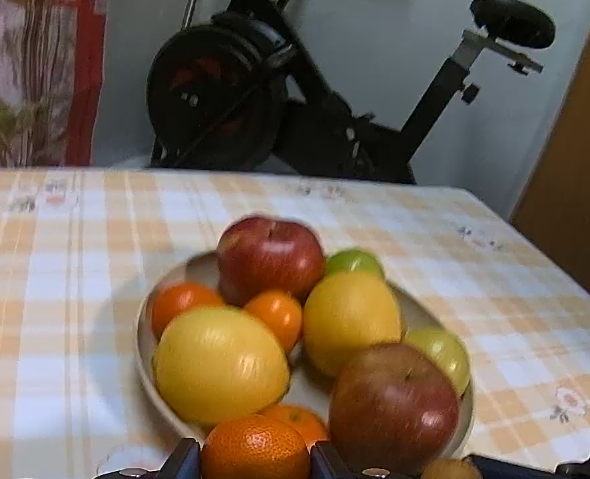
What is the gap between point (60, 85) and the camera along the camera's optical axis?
2.804ft

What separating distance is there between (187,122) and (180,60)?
0.629ft

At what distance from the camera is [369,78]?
145.4cm

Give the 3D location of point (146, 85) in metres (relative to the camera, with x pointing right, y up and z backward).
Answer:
(-0.477, 0.527, -1.554)

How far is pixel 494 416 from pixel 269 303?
165 millimetres

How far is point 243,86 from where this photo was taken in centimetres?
130.8

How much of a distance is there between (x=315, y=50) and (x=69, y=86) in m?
0.850

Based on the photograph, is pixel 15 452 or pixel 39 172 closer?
pixel 15 452

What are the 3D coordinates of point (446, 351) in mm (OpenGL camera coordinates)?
(84, -59, -260)

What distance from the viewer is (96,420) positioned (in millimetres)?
214

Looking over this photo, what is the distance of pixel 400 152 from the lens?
121.2cm

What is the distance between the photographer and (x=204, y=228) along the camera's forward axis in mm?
396

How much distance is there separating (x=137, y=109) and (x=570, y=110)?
1294 mm

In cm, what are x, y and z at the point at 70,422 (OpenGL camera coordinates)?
(-10.7, -8.5, -20.9)

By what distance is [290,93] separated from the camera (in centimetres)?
133.8

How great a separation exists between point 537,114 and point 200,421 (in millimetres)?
1357

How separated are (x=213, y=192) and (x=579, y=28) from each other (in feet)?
4.019

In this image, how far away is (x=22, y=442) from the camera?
19.0cm

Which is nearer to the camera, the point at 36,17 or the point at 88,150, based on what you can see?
the point at 36,17

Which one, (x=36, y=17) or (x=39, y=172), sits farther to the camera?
(x=36, y=17)

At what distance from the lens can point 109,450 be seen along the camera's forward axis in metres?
0.202

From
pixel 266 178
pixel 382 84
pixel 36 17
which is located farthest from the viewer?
pixel 382 84

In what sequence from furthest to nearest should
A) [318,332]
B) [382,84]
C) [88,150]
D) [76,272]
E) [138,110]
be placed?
1. [138,110]
2. [382,84]
3. [88,150]
4. [76,272]
5. [318,332]
